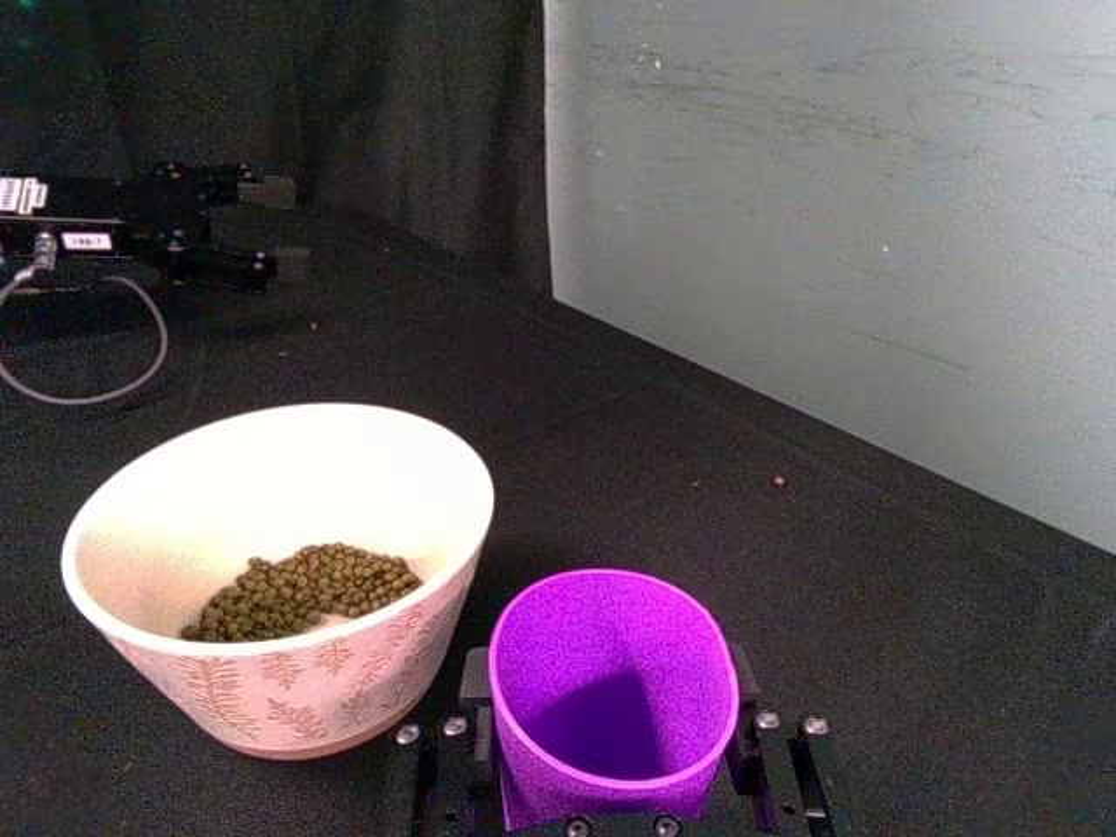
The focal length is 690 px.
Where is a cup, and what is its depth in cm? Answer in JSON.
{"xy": [611, 666], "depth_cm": 15.9}
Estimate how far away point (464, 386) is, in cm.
47.5
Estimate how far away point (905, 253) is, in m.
0.662
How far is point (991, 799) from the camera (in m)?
0.239
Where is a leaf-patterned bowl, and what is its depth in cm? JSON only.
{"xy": [265, 483], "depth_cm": 27.9}
